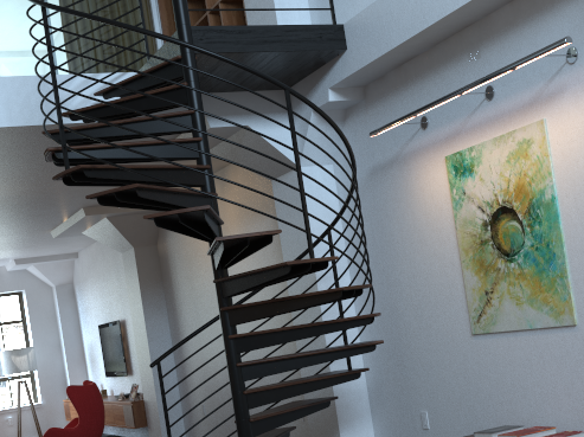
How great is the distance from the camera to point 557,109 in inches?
233

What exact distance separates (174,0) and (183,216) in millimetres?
1704

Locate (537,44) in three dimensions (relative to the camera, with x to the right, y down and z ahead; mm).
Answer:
(1404, -994, 6032)

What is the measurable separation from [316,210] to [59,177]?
2.57 m

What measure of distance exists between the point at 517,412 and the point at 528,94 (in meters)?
1.99

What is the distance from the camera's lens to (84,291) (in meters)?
17.3

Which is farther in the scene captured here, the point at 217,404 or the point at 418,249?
the point at 217,404

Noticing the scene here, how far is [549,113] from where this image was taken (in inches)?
236

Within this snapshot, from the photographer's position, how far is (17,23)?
7.80 metres

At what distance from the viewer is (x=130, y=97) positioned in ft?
23.4

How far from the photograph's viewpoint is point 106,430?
668 inches

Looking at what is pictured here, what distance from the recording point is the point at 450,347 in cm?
717

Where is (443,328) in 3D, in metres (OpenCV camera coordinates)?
(1.06, 0.77, 7.24)

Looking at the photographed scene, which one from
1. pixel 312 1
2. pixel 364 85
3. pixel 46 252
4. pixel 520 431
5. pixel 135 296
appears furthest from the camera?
pixel 46 252

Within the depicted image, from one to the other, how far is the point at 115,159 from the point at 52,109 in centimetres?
68

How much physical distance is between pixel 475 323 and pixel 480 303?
0.51 ft

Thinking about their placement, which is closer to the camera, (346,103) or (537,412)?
(537,412)

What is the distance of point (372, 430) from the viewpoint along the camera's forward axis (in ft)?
27.4

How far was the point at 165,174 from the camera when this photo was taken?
6.72 metres

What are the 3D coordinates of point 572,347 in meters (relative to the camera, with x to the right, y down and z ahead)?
(1.62, 0.74, 5.96)

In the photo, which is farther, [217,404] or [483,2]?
[217,404]

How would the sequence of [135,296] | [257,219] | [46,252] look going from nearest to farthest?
[257,219] < [135,296] < [46,252]

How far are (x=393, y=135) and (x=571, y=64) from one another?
2.04m
